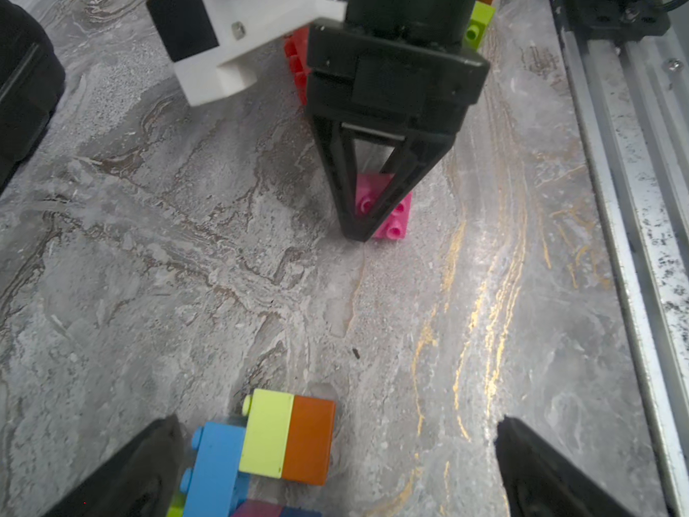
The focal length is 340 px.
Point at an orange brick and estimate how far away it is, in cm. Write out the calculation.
Location: (313, 412)
Endpoints: (288, 437), (331, 444)
Apparent size = sqrt((331 - 288)^2 + (444 - 437)^2) = 44 px
Physical size ≈ 1.9 cm
Depth = focal length * physical size / apparent size = 340 * 1.9 / 44 = 14.7 cm
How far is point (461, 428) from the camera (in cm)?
18.0
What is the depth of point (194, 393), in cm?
18.6
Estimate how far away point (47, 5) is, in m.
0.296
